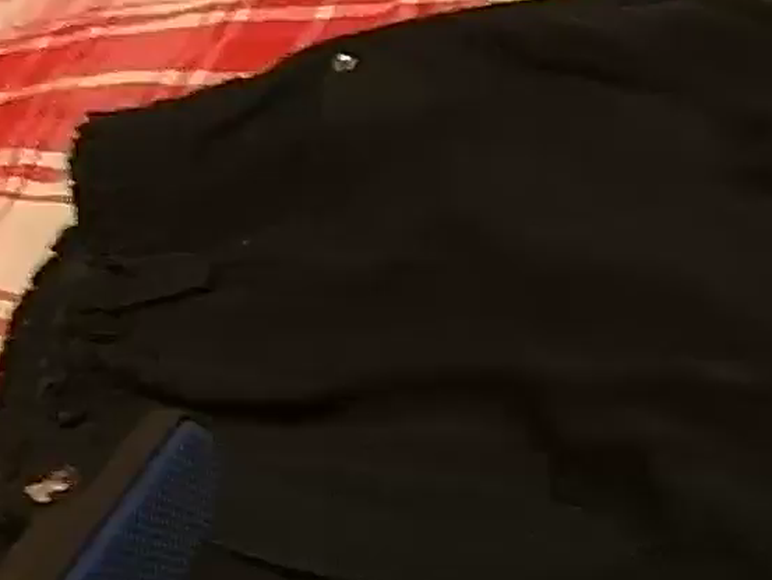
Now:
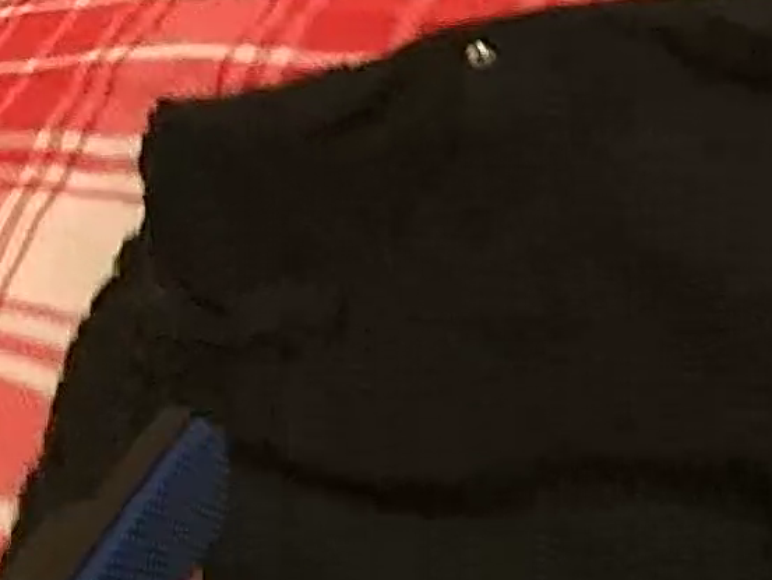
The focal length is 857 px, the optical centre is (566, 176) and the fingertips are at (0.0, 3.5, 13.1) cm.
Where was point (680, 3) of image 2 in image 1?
[523, 9]
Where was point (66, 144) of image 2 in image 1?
[22, 159]
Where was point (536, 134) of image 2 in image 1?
[383, 126]
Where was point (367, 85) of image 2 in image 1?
[253, 93]
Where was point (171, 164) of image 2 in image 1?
[92, 164]
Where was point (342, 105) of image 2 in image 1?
[229, 110]
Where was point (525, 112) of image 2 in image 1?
[377, 107]
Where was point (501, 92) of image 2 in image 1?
[359, 92]
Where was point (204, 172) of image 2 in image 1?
[116, 169]
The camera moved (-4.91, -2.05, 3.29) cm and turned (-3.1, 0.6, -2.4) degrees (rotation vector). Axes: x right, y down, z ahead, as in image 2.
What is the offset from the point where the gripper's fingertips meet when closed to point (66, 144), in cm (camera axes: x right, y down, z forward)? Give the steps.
Same point in image 1: (22, 159)
Lens distortion: too large to triangulate
Estimated depth ≈ 26.0 cm
Right of the camera ≈ -17.3 cm
Down from the camera ≈ -1.1 cm
From the fingertips = (right, down, depth) - fingertips = (-17.3, -1.1, 26.0) - (0.0, 3.5, 13.1) = (-17.3, -4.6, 12.9) cm
Would the fingertips close on that exact spot? no
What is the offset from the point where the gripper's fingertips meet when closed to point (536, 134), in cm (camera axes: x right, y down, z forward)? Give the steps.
Same point in image 1: (383, 126)
Lens distortion: small
Without the rotation = (383, 126) rotated by (3.1, -0.6, 2.4) degrees = (376, 71)
Disparity in x = 376 - 536 = -160 px
Pixels from centre = 376 - 566 = -190 px
Depth = (focal length * move right - pixels from centre * move ahead) / disparity = (857 * (-4.91) - (-190) * 3.29) / (-160) = (-4207.87 - (-625.1)) / (-160) = -3582.77 / (-160) = 22.4 cm
Right of the camera = (x - centre x) * depth / focal length = (536 - 566) * 22.4 / 857 = -0.8 cm
Down from the camera = (y - centre y) * depth / focal length = (134 - 176) * 22.4 / 857 = -1.1 cm
From the fingertips = (right, down, depth) - fingertips = (-0.8, -1.1, 22.4) - (0.0, 3.5, 13.1) = (-0.8, -4.6, 9.3) cm
Would the fingertips close on that exact spot? no
